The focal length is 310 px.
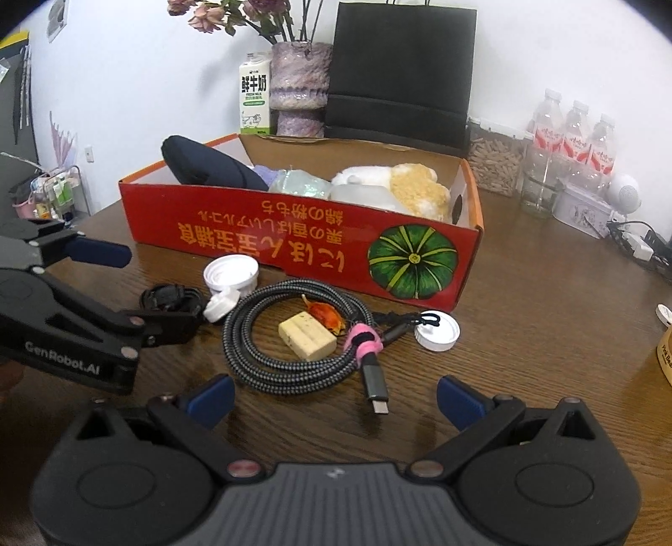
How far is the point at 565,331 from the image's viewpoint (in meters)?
0.211

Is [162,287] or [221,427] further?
[162,287]

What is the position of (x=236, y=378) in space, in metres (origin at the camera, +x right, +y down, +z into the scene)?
(-0.057, 0.043, 0.169)

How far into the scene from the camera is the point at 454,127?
432 millimetres

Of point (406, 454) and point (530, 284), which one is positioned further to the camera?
point (530, 284)

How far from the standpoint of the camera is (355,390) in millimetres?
168

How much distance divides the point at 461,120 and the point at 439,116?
3.9cm

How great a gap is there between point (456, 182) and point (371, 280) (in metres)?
0.203

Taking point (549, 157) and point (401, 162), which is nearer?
point (401, 162)

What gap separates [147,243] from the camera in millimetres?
281

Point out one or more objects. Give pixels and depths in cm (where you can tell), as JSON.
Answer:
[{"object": "pale eraser", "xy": [307, 336], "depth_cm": 18.0}, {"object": "plush toy", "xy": [403, 185], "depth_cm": 29.5}, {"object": "red cardboard box", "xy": [303, 248], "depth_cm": 22.1}, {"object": "counter", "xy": [546, 303], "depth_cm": 23.9}, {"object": "braided cable", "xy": [269, 370]}, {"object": "dark pouch", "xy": [206, 168], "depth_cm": 22.7}]

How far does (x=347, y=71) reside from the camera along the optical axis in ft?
1.459

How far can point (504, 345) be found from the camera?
19.8cm

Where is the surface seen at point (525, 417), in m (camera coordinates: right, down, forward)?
(0.057, 0.035, 0.078)

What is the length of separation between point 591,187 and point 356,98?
0.469 metres

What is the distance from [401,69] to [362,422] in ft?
1.742

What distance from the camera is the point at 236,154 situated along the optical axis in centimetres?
40.3

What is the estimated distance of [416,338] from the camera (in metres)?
0.197
